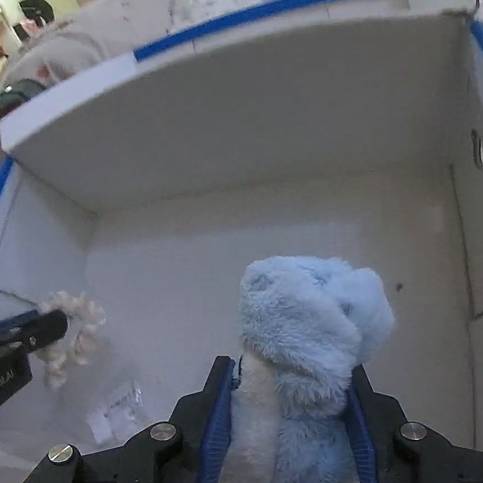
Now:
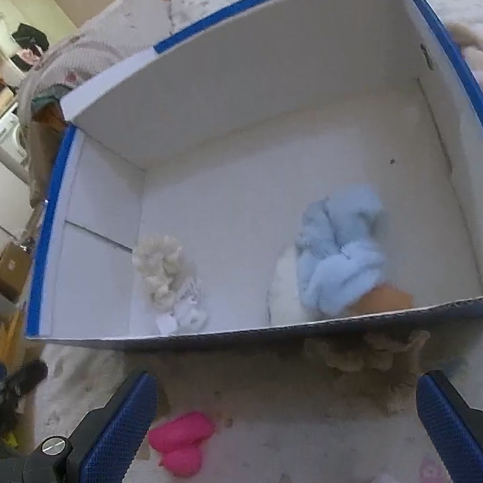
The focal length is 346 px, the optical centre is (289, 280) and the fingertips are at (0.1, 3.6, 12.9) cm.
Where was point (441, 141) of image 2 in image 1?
[467, 268]
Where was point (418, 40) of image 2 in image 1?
[476, 120]
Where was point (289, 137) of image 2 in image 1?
[272, 214]
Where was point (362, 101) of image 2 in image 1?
[373, 182]
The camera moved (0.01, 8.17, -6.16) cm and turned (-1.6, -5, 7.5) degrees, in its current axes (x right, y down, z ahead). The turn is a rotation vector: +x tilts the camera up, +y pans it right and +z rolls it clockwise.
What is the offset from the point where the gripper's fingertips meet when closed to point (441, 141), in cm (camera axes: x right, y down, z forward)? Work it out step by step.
Match in image 1: (467, 268)
Lens distortion: too large to triangulate
Depth by eye ~ 23.8 cm
Right of the camera ~ 12.0 cm
Down from the camera ~ -11.0 cm
From the fingertips = (right, down, depth) - fingertips = (12.0, -11.0, 23.8) - (0.1, 3.6, 12.9) = (11.9, -14.6, 10.9) cm
If I closed now, would that point be between the fingertips? no
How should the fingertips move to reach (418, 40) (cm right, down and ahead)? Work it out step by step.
Match in image 1: (476, 120)
Lens distortion: too large to triangulate
Depth by eye ~ 20.9 cm
Right of the camera ~ 10.1 cm
Down from the camera ~ -18.8 cm
From the fingertips = (right, down, depth) - fingertips = (10.1, -18.8, 20.9) - (0.1, 3.6, 12.9) = (10.0, -22.4, 8.0) cm
If I closed now, would that point be between the fingertips? no
